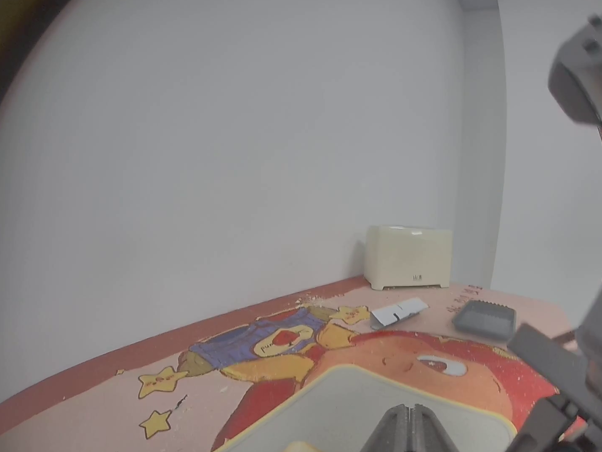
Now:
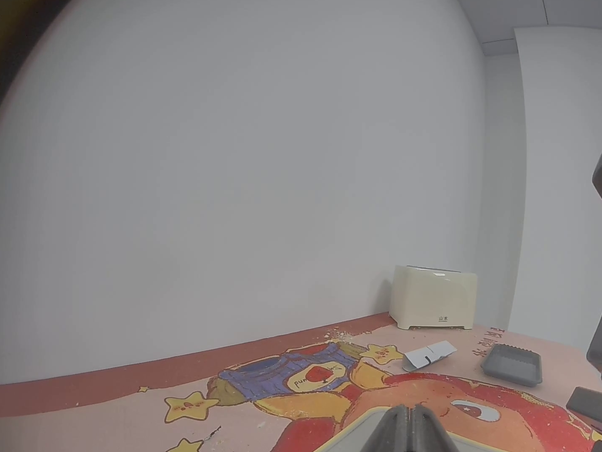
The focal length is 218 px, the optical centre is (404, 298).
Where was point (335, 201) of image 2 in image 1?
[297, 163]
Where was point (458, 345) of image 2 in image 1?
[430, 302]
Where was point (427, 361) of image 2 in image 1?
[395, 319]
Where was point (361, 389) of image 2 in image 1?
[325, 349]
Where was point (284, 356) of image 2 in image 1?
[253, 324]
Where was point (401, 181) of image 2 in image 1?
[370, 139]
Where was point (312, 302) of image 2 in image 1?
[281, 269]
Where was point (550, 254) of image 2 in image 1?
[531, 213]
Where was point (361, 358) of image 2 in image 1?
[330, 320]
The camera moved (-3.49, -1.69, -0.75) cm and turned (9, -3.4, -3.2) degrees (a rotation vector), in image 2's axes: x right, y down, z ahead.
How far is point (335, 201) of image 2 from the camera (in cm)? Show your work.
Same point in image 1: (297, 163)
Lens distortion: too large to triangulate
Depth by eye ≈ 46.4 cm
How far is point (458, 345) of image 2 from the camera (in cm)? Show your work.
Same point in image 1: (430, 302)
Lens distortion: small
Corrected for the turn = (430, 302) rotated by (-9, 3.4, 3.2) degrees = (443, 339)
Disparity in x = 443 - 458 = -15 px
Pixels from centre = 443 - 404 = 39 px
Depth = (focal length · move right - pixels from centre · move ahead) / disparity = (218 · (-3.49) - 39 · (-0.75)) / (-15) = (-760.82 - (-29.25)) / (-15) = -731.57 / (-15) = 48.8 cm
